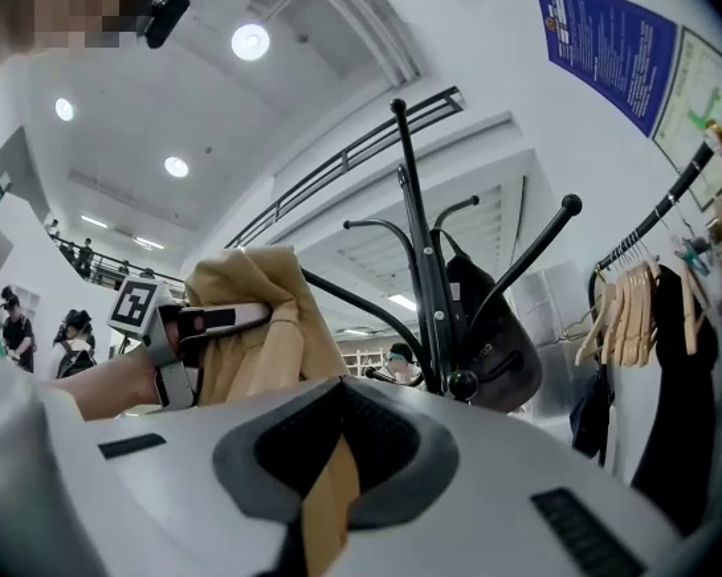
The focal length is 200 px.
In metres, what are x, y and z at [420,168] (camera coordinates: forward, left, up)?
(1.213, -0.419, 0.812)

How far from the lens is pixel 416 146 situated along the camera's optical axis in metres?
1.163

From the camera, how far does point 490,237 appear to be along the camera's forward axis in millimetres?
2224

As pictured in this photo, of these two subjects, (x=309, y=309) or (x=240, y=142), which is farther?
(x=240, y=142)

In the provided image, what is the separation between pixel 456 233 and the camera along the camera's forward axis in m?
2.126

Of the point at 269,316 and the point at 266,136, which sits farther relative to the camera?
the point at 266,136

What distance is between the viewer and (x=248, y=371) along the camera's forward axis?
18.2cm

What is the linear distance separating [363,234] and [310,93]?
318.3 centimetres

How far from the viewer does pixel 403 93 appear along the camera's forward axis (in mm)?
1972

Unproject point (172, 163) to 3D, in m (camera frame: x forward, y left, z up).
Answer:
(2.598, 3.784, 2.506)

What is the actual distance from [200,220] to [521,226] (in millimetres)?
7500

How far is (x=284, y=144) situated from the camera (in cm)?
321.3

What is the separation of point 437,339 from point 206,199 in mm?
6407

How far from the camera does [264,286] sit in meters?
0.199

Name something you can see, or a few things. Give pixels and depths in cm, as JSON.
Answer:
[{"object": "rack", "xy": [420, 254], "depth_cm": 28.1}, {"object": "garment", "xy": [286, 357], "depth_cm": 17.7}, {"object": "dark bag", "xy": [490, 347], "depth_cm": 31.7}]

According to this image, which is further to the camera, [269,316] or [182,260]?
[182,260]

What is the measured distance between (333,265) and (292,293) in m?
2.047

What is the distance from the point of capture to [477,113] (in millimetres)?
944
